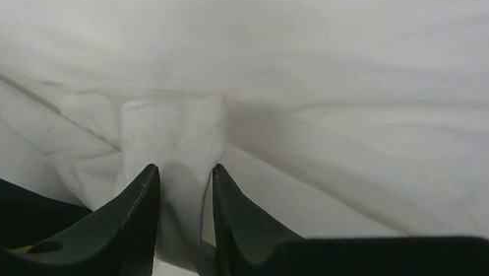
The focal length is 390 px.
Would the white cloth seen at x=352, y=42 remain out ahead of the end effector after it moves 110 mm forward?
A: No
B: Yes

A

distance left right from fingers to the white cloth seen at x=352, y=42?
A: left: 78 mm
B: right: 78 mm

B

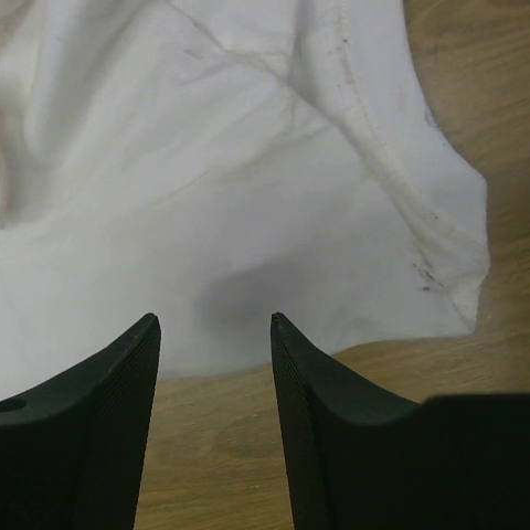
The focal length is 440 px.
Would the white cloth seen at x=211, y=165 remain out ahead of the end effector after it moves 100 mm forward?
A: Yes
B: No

B

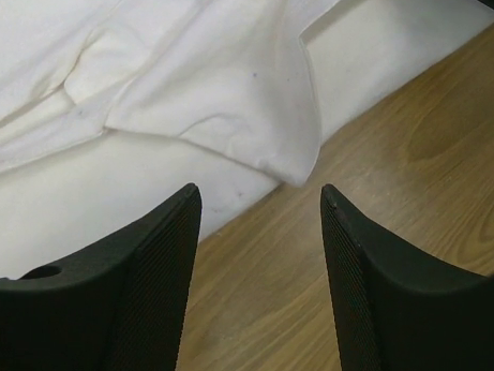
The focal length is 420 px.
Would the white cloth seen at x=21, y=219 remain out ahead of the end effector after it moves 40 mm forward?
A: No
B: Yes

A

